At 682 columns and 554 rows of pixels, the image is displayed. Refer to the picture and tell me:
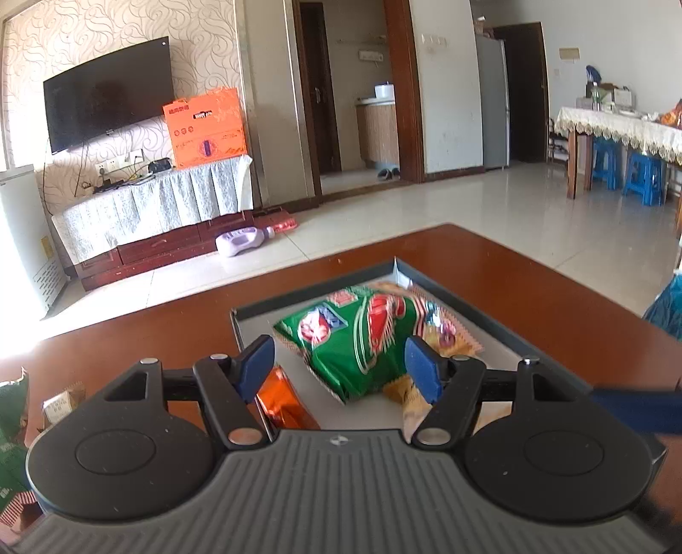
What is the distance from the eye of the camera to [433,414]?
6.9 centimetres

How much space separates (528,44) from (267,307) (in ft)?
15.839

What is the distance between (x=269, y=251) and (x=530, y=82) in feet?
13.490

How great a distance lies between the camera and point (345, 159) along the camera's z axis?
3.598 meters

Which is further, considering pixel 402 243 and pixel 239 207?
pixel 239 207

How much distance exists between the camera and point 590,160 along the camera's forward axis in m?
2.101

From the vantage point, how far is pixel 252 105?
1843 millimetres

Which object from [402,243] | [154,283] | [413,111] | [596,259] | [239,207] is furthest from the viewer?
[413,111]

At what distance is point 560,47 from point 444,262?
445.7 centimetres

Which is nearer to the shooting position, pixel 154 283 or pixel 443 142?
pixel 154 283

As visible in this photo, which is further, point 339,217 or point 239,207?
point 339,217

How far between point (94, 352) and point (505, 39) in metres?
5.180

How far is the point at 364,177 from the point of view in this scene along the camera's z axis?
306.4cm

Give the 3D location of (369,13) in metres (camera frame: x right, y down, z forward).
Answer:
(0.365, -2.982, 2.894)

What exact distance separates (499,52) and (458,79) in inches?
31.59

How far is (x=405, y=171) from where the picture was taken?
278.3 centimetres

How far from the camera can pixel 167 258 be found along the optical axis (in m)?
1.628

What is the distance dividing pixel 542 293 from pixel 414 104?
2496mm

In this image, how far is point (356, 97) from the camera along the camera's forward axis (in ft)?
10.950

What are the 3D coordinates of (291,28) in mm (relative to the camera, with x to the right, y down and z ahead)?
(-316, -1595, 1693)

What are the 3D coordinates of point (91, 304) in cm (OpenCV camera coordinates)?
(-131.7, 20.9, 130.3)

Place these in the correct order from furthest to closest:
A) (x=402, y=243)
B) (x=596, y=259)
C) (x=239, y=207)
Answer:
(x=239, y=207), (x=596, y=259), (x=402, y=243)

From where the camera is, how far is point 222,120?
145.2cm
